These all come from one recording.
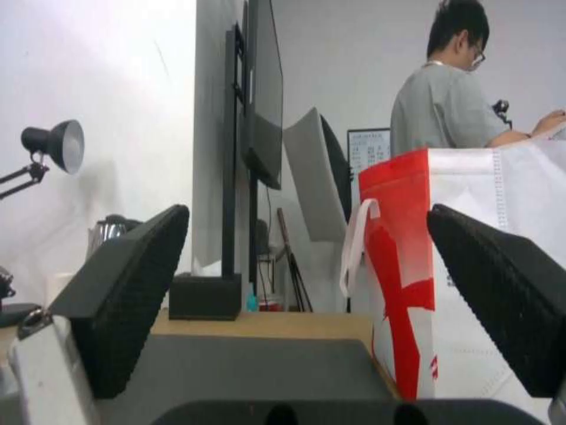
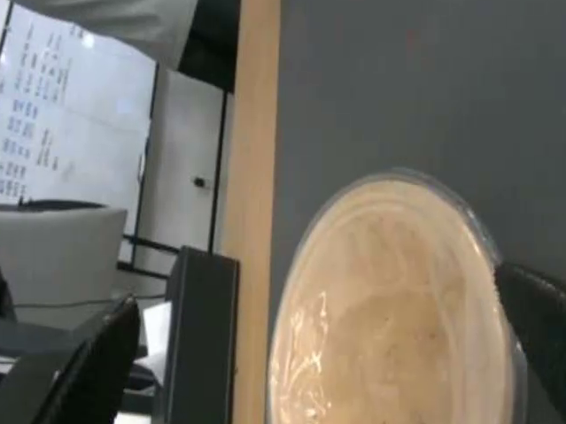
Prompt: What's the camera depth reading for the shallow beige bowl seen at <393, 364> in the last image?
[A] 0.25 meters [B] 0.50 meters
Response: [A]

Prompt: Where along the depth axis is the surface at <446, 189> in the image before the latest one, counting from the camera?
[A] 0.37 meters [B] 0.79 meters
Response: [A]

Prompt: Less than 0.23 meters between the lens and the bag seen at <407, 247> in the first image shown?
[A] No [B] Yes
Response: [A]

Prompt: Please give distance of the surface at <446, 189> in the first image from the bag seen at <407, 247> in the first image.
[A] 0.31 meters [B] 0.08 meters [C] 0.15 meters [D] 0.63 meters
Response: [B]

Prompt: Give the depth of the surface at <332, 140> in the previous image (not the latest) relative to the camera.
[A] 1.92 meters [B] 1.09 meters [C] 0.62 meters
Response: [A]

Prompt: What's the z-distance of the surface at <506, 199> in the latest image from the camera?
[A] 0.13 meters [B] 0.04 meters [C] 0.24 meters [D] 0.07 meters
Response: [C]

